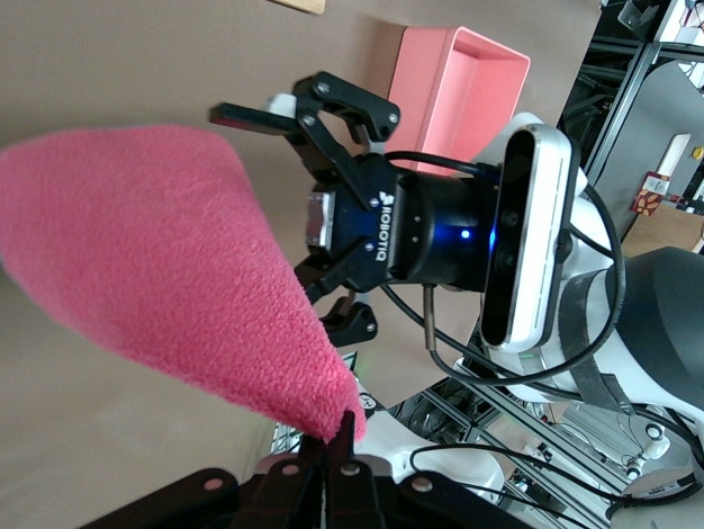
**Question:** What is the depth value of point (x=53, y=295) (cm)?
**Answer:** ~16.9 centimetres

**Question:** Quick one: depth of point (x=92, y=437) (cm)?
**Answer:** ~58.3 centimetres

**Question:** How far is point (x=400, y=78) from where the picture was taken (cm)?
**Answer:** ~65.1 centimetres

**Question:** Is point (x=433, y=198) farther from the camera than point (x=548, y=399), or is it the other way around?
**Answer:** point (x=548, y=399)

